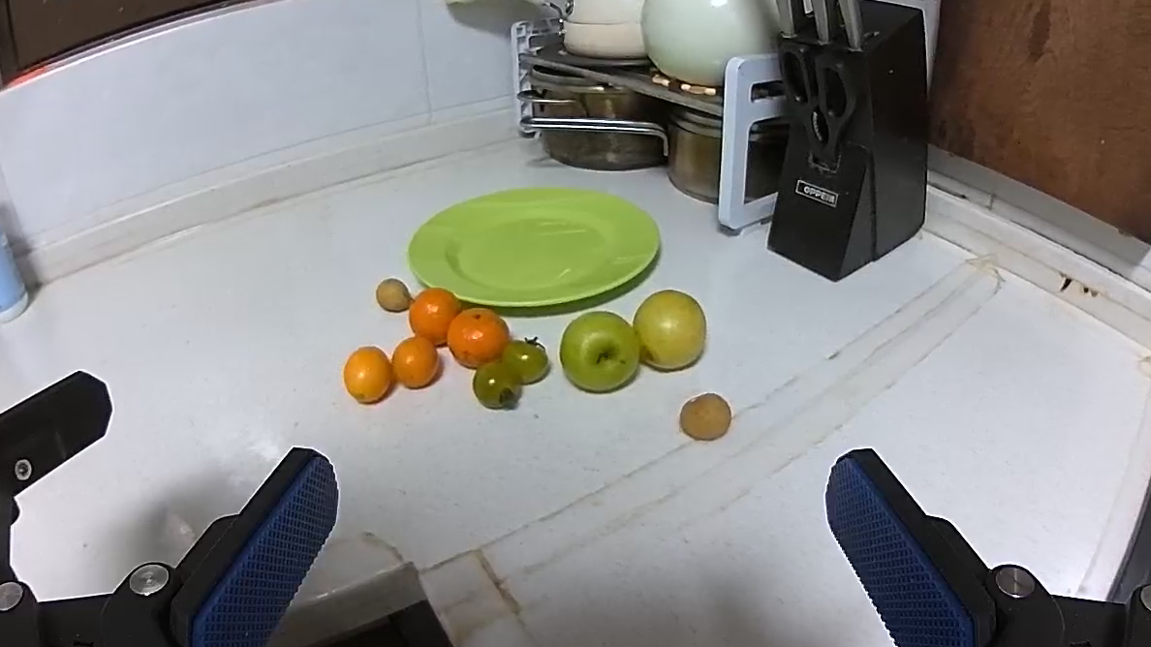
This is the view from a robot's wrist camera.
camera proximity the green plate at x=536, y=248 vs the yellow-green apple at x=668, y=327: The yellow-green apple
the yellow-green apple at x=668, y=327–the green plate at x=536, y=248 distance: 20.4 centimeters
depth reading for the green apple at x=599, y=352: 35.8 centimeters
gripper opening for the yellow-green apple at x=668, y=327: 4.6 centimeters
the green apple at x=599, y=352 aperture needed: 5.0 centimeters
